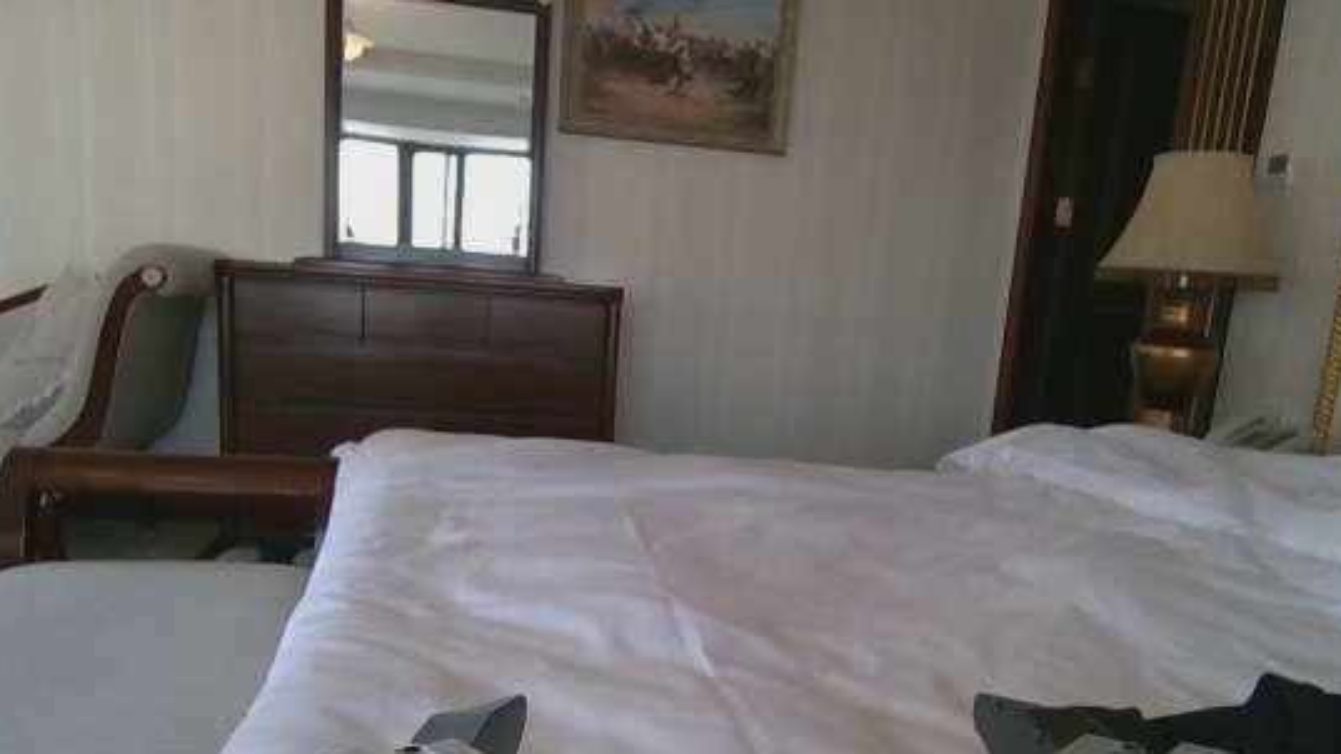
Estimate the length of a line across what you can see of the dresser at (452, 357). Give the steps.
Real size: about 111.3 cm
Edges: (221, 357), (615, 357)
Size in pixels = 615 - 221 = 394 px
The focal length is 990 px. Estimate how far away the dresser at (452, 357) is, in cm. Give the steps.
Distance from the camera = focal length * real size / size in pixels = 990 * 111.3 / 394 = 279.7 cm
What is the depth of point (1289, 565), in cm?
108.7
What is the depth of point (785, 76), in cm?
337.8
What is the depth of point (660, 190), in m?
3.376
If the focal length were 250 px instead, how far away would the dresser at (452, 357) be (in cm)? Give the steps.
Distance from the camera = focal length * real size / size in pixels = 250 * 111.3 / 394 = 70.6 cm
